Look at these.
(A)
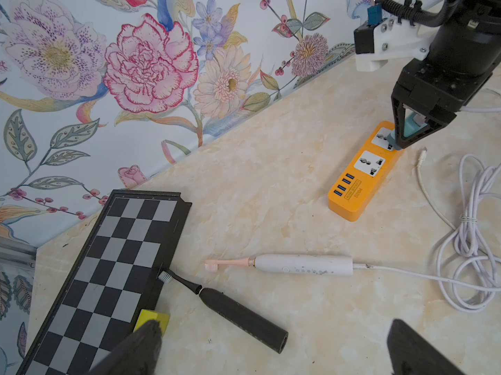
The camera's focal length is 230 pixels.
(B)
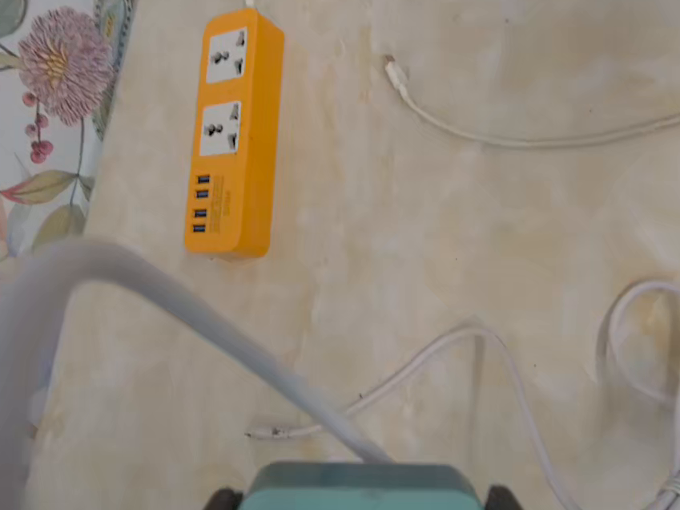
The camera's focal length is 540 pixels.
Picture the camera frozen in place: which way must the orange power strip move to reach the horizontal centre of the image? right
